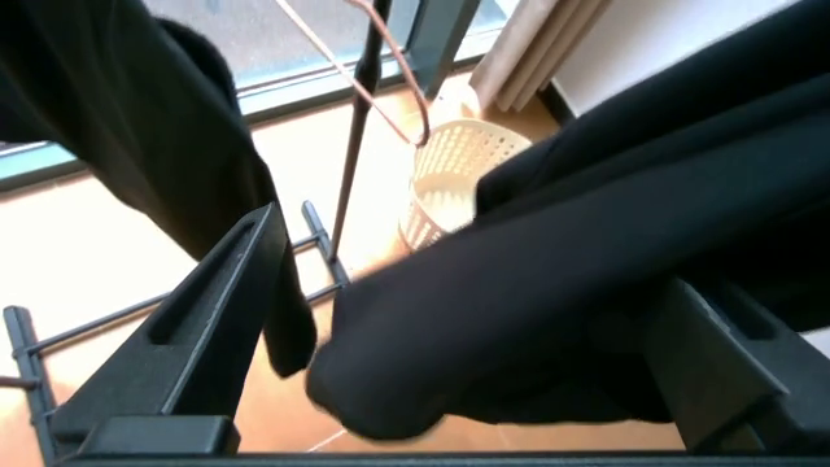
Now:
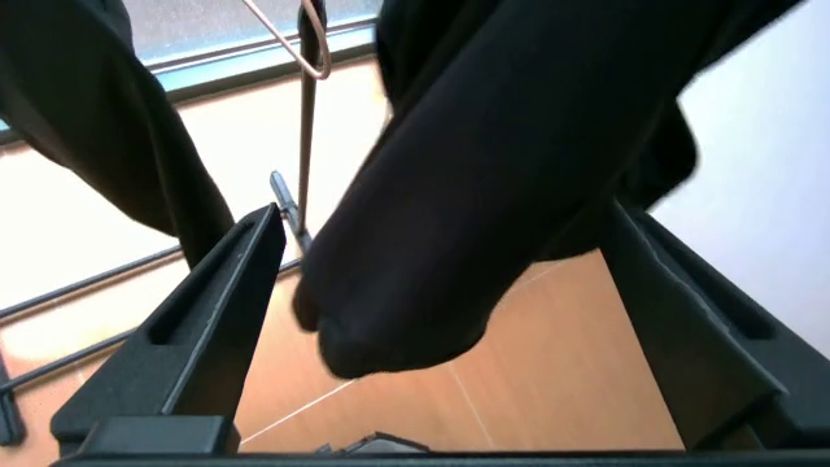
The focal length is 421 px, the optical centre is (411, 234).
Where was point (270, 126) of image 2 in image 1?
[300, 156]
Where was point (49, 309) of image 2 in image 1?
[96, 335]
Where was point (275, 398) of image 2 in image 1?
[308, 425]
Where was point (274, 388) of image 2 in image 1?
[307, 415]
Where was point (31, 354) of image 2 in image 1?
[77, 381]
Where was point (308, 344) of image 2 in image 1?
hidden
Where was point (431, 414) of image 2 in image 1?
[461, 441]
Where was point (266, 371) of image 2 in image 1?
[299, 398]
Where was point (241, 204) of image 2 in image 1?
hidden
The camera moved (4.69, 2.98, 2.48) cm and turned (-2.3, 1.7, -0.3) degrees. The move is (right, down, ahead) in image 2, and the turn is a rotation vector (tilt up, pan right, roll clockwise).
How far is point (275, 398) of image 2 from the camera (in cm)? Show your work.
Match in image 1: (308, 425)
Lens distortion: small
With the camera's turn undone = (308, 425) rotated by (2.3, -1.7, 0.3) degrees = (296, 406)
Shift in x = 296 − 275 = 21 px
Pixels from centre = 296 − 411 = -115 px
Depth = (focal length × move right − pixels from centre × move ahead) ÷ shift = (421 × 4.69 − (-115) × 2.48) ÷ 21 = (1974.49 − (-285.2)) ÷ 21 = 2259.69 ÷ 21 = 107.6 cm
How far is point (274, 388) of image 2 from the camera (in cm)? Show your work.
Match in image 1: (307, 415)
Lens distortion: small
With the camera's turn undone = (307, 415) rotated by (2.3, -1.7, 0.3) degrees = (295, 396)
Shift in x = 295 − 274 = 21 px
Pixels from centre = 295 − 411 = -116 px
Depth = (focal length × move right − pixels from centre × move ahead) ÷ shift = (421 × 4.69 − (-116) × 2.48) ÷ 21 = (1974.49 − (-287.68)) ÷ 21 = 2262.17 ÷ 21 = 107.7 cm
